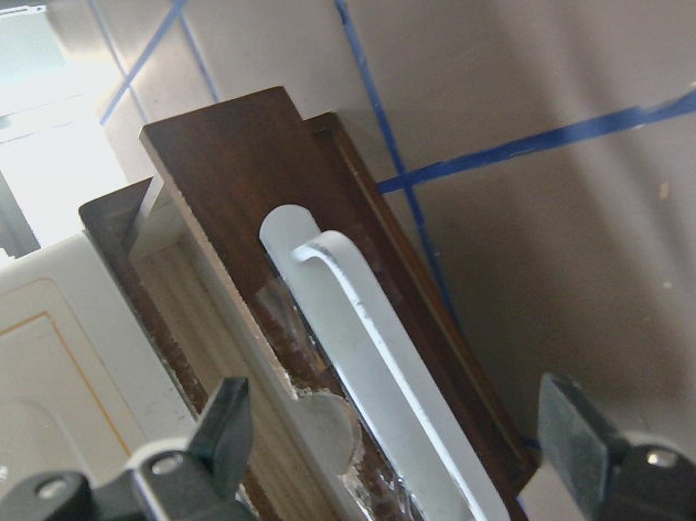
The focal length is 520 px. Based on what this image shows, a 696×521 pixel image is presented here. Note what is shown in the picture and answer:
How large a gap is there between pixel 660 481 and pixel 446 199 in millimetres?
293

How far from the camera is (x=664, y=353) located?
29.8 centimetres

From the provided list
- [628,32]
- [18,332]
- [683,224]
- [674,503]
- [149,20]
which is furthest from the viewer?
[149,20]

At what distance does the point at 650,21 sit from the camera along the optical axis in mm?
227

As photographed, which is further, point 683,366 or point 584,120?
point 683,366

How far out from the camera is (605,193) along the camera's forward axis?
11.05 inches

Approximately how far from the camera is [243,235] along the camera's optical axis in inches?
9.29

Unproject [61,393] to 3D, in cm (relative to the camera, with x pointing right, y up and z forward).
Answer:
(-16.0, -7.4, 29.0)

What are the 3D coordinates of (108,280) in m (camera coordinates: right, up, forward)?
(-0.145, -0.012, 0.316)

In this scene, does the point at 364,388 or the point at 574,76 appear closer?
the point at 364,388

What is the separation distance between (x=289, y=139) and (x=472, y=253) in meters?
0.175

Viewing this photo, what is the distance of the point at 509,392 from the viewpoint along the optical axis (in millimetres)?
416

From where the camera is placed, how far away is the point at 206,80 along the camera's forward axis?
1.801ft

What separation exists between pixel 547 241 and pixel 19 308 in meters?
0.314

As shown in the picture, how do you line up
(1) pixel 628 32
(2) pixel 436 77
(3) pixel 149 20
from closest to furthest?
(1) pixel 628 32 → (2) pixel 436 77 → (3) pixel 149 20

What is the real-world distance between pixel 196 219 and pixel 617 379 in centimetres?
28.0

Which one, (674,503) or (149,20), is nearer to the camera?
(674,503)

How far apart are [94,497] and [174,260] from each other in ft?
0.801

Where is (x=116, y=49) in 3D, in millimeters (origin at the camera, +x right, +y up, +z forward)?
(-311, 284, 696)

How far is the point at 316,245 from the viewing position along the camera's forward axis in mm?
222

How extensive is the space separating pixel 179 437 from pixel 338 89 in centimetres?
27.3

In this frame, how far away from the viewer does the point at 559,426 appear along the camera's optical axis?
130 millimetres

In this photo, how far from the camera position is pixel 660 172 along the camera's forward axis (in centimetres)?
25.4
